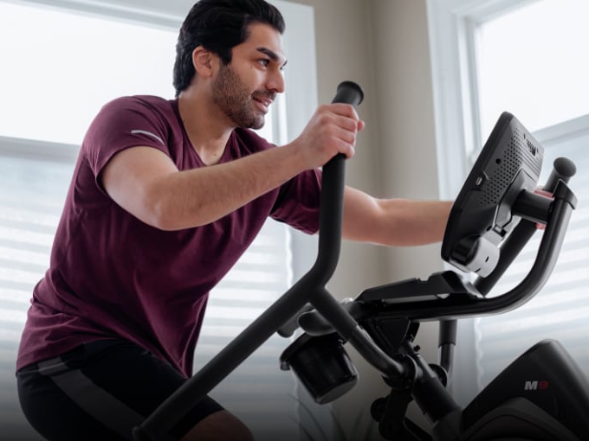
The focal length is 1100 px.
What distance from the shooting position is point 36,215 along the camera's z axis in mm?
3524

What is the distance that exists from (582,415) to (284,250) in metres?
2.64

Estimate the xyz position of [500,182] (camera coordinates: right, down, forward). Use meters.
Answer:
(0.27, -0.05, 1.44)

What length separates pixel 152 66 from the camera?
3.94 meters

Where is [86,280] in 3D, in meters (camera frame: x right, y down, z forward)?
(-0.34, 0.10, 1.83)

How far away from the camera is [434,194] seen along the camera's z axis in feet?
13.1

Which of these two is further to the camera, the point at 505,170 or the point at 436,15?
the point at 436,15

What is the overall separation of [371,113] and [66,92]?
126 cm

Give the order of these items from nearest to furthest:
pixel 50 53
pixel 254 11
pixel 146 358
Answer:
pixel 146 358 < pixel 254 11 < pixel 50 53

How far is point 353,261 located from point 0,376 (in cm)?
140

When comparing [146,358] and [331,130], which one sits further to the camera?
[146,358]

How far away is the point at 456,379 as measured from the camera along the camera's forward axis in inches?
152

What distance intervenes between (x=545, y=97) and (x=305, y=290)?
103 inches

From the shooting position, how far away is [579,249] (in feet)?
11.6

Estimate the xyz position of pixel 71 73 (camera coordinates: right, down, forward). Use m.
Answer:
(-0.75, -0.50, 3.75)

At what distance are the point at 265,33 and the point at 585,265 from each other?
73.9 inches

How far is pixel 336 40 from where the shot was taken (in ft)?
14.2

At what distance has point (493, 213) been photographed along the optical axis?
4.74 ft

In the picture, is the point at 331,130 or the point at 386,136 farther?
the point at 386,136

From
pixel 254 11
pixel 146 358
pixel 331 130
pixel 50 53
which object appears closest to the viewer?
pixel 331 130

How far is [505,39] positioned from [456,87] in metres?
0.25

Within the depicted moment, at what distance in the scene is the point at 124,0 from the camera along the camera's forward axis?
3.85 m

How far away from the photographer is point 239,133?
2146mm
